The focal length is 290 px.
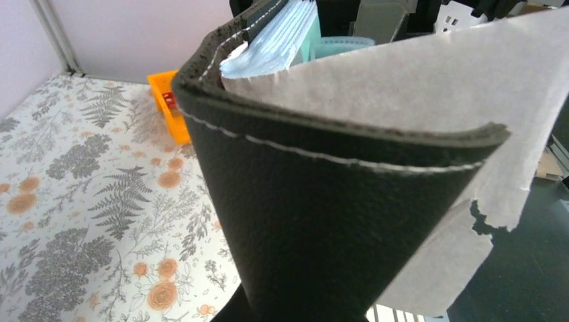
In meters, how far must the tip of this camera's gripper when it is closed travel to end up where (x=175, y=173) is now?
0.520

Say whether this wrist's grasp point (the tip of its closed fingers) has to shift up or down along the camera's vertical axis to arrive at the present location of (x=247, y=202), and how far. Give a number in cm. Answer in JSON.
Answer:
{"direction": "up", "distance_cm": 2.7}

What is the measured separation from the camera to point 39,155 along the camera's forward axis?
559mm

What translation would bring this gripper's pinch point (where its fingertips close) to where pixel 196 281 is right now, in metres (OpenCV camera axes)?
(-0.136, 0.149, 0.341)

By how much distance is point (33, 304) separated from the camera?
1.290 feet

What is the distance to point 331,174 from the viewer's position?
0.046 meters

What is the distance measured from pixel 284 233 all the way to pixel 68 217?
0.569 meters

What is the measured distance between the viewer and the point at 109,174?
54.7 centimetres

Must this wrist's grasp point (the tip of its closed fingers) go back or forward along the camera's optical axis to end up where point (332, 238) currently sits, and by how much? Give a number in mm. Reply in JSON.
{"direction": "back", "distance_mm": 43}

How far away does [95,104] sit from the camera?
67.4 centimetres

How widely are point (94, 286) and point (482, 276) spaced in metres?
0.614

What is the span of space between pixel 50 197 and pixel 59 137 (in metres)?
0.155

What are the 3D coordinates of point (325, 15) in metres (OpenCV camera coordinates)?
(0.018, -0.065, 0.130)

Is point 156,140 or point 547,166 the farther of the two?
point 547,166

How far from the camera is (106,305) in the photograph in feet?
1.318

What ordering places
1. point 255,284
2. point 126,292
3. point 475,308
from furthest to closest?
point 475,308 → point 126,292 → point 255,284

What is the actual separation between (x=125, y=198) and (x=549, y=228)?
2.672 feet

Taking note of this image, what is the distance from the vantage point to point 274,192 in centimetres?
5.0

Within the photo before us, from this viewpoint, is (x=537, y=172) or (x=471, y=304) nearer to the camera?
(x=471, y=304)

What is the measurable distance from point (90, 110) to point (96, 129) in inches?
2.87

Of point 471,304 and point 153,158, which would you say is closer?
point 471,304

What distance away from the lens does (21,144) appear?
0.573m

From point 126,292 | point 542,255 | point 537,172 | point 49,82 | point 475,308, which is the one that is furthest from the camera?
point 49,82

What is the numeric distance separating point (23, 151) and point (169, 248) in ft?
1.229

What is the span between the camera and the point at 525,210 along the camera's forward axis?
23.35 inches

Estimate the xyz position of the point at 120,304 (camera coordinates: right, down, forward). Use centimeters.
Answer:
(-23.3, 20.3, 40.4)

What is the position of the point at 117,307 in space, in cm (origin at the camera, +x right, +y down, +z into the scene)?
(-23.6, 20.6, 40.2)
